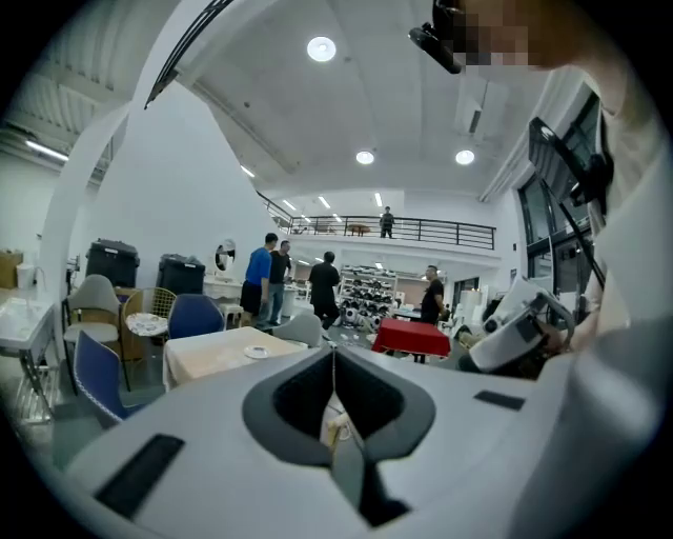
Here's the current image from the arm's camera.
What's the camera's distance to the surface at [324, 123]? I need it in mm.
3861 mm.
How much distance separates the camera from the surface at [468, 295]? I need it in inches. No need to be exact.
185 in.
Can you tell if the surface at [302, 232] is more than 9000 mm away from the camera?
No.
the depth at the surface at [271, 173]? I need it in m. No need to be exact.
6.25 m.
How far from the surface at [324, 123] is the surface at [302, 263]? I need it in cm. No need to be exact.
628 cm.
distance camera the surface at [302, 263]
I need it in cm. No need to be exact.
832 cm.
